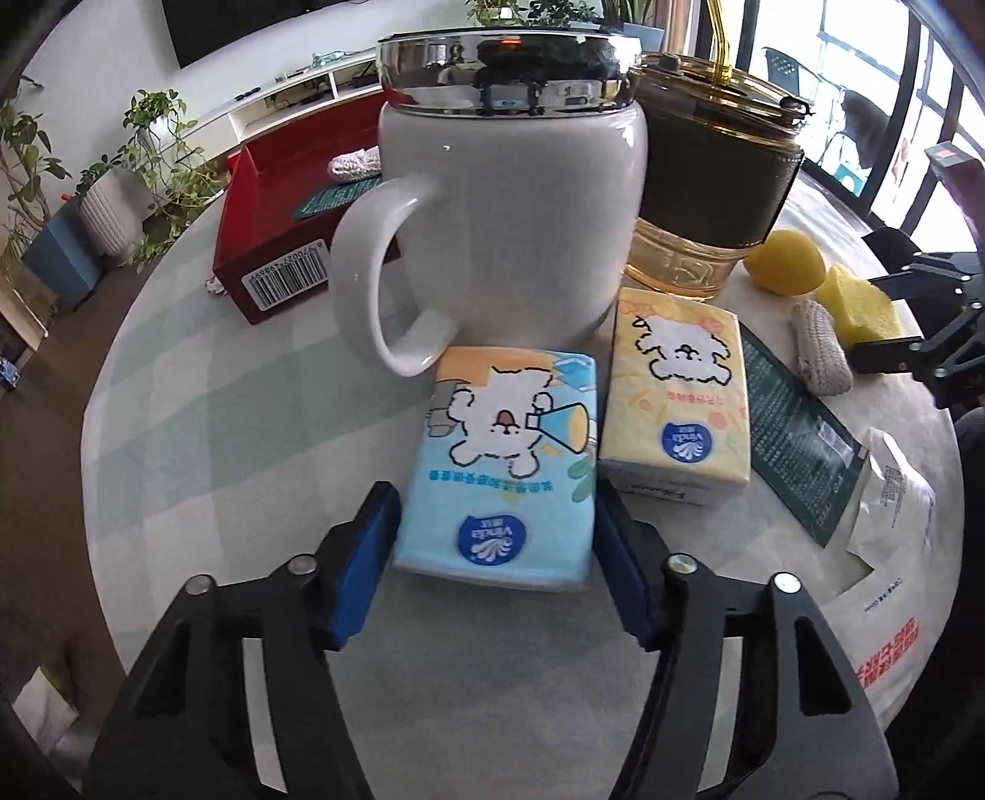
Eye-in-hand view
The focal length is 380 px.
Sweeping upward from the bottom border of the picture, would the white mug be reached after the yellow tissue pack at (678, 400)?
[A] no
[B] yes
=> B
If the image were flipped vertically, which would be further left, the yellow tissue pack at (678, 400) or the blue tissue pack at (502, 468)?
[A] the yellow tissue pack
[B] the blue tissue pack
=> B
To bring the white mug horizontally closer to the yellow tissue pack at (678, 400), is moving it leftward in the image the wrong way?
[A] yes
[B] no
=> A
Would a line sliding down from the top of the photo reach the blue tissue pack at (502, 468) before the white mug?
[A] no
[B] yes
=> A
